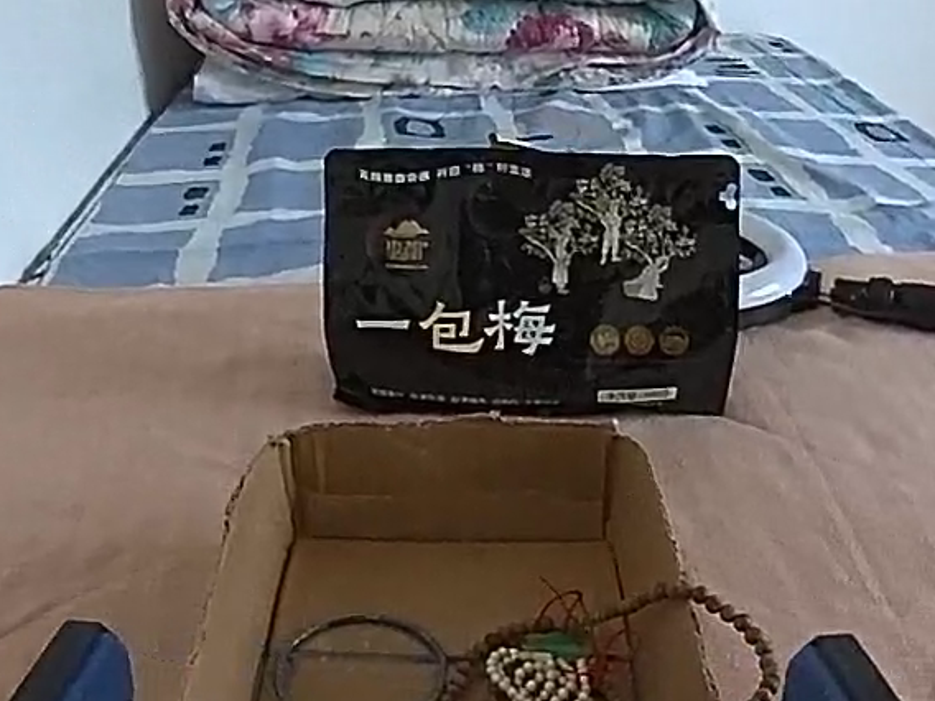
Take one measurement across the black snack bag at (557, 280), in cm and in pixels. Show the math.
Real span ≈ 23.4 cm
Endpoints: (325, 277), (736, 283)
Span in the image = √((736 - 325)² + (283 - 277)²) = 411 px
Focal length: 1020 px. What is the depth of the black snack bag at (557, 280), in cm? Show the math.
Depth = focal length × real span / span in the image = 1020 × 23.4 / 411 = 58.1 cm
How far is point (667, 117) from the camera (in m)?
1.208
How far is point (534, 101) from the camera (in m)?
1.267
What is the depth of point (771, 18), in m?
1.749
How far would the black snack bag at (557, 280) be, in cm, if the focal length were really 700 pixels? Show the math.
Depth = focal length × real span / span in the image = 700 × 23.4 / 411 = 39.9 cm
